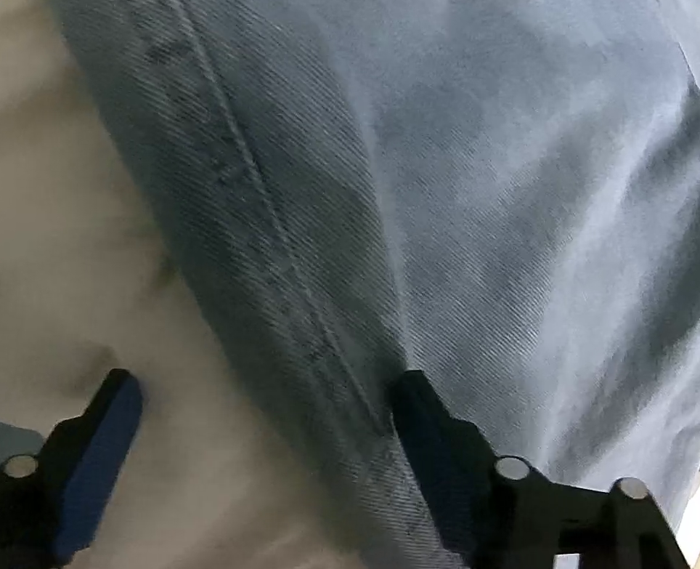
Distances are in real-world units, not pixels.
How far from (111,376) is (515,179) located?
12.6cm

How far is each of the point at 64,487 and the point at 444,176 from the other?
112 mm

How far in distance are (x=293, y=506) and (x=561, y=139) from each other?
0.478 ft

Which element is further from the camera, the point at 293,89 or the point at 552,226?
the point at 552,226

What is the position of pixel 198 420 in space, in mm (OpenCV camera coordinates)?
(-36, 34, 103)

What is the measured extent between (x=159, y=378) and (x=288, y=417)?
33 millimetres

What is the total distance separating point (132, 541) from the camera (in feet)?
0.31

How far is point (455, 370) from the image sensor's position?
0.12 m

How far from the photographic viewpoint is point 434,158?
11.5cm

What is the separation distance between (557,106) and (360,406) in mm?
123

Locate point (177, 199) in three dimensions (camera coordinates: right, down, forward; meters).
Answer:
(-0.036, -0.018, 0.088)

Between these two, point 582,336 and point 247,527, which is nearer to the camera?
point 247,527

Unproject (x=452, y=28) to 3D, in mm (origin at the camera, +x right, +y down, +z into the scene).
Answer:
(35, -77, 121)

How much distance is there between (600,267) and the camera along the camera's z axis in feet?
0.51

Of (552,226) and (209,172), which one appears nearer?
(209,172)

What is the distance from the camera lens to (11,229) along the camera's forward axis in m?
0.08

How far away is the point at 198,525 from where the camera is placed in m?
0.10

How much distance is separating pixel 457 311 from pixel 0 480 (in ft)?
0.37

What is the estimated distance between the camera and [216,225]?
0.09 metres

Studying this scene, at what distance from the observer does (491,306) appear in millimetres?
124

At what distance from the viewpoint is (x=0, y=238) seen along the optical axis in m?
0.08
